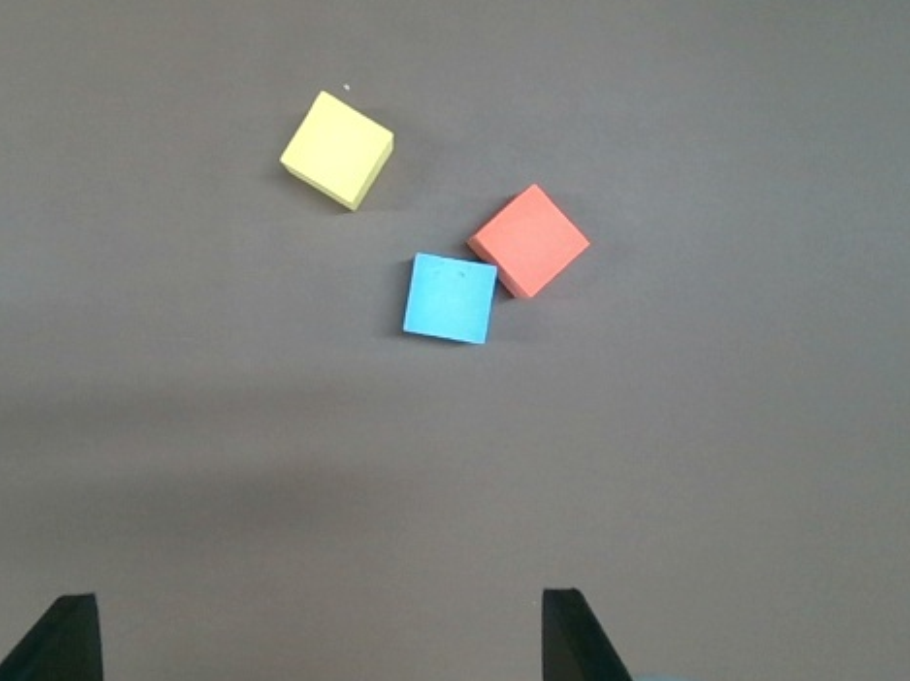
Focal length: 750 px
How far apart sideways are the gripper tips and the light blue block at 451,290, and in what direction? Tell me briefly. Approximately 7.3 centimetres right.
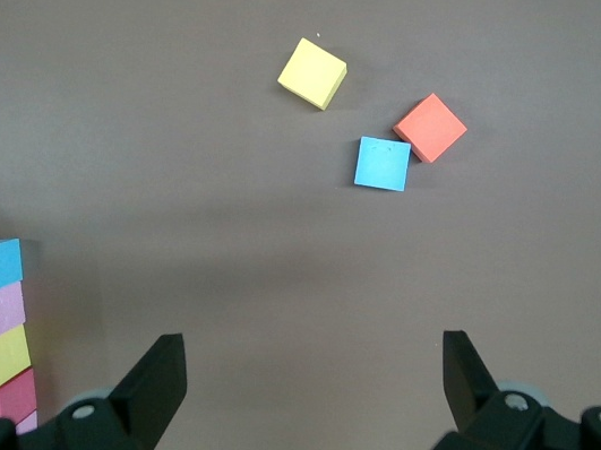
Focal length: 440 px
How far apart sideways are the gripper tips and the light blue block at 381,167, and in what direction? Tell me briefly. Approximately 6.1 centimetres right.
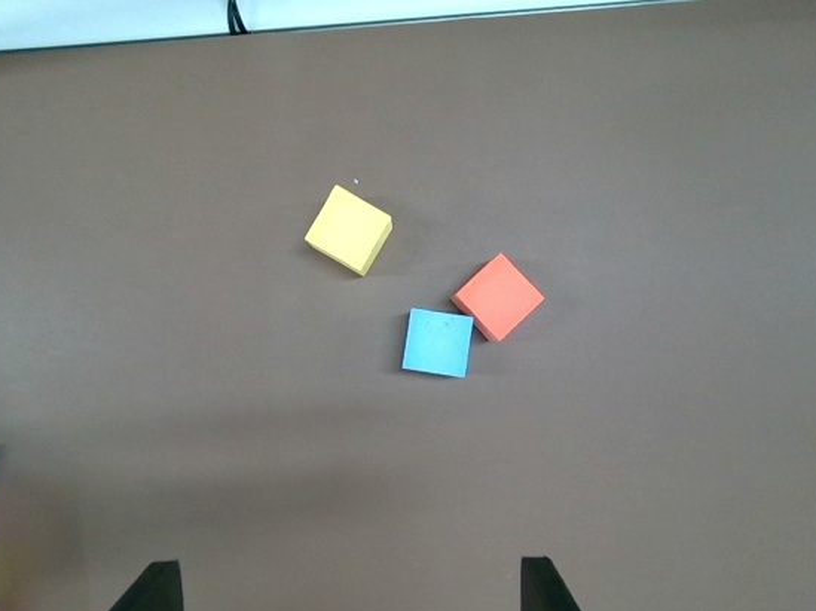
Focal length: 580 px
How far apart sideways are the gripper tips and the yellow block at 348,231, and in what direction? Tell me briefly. Approximately 2.5 centimetres left.
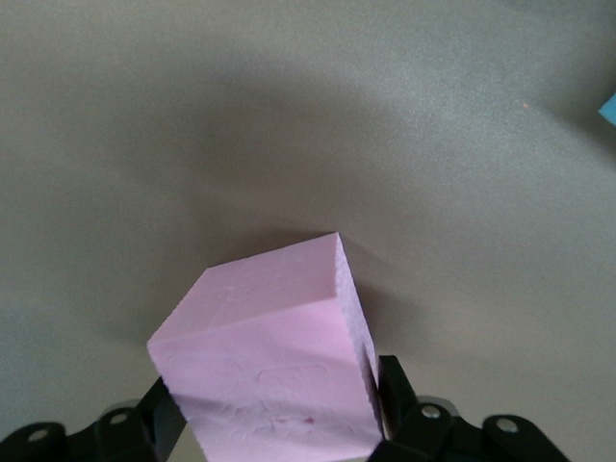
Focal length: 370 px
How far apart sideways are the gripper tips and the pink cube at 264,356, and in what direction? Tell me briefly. Approximately 0.3 centimetres left.
